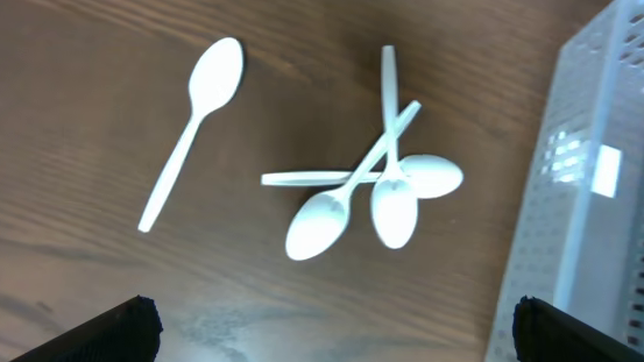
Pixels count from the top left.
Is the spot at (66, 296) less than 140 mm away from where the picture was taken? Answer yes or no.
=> No
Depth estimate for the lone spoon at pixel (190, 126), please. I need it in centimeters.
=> Roughly 31.3 cm
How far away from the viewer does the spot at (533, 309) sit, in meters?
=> Roughly 0.085 m
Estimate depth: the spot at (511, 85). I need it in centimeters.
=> Roughly 33.9 cm
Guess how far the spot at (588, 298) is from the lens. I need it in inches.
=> Roughly 12.3 in
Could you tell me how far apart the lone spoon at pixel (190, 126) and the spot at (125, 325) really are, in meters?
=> Roughly 0.251 m
